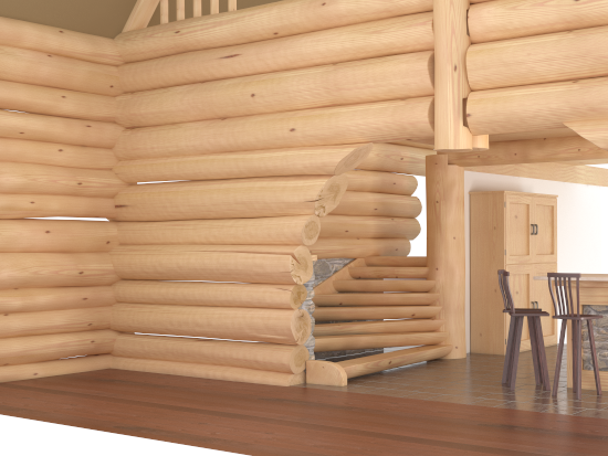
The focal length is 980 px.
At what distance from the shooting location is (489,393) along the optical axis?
1052 cm

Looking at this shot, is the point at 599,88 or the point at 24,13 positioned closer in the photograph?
the point at 599,88

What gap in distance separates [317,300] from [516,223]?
10.8 feet

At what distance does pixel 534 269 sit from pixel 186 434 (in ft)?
26.0

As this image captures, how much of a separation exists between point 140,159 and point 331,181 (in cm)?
311

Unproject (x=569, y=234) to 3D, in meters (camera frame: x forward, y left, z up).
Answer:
(17.36, -4.77, -0.12)

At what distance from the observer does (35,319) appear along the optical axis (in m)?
12.3

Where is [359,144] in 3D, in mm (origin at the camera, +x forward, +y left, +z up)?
(10834, -619, 927)

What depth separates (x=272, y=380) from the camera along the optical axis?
11.4 meters

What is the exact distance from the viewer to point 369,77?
10.6 meters

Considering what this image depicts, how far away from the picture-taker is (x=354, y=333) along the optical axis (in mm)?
13047

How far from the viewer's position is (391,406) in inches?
384

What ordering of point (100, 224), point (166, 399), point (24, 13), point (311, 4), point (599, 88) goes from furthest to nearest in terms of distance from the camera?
point (100, 224) → point (24, 13) → point (311, 4) → point (166, 399) → point (599, 88)

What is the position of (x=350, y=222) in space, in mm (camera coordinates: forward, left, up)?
(14225, -685, 79)

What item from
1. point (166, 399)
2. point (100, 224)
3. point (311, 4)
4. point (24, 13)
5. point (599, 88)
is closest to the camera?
point (599, 88)

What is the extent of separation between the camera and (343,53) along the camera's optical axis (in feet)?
36.0

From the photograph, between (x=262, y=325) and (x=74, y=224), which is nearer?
(x=262, y=325)

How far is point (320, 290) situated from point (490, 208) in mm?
2827

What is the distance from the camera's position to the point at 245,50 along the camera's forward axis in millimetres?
11853

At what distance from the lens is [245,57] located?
11838 mm

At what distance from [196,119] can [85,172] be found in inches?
65.6

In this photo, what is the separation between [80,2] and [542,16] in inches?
239
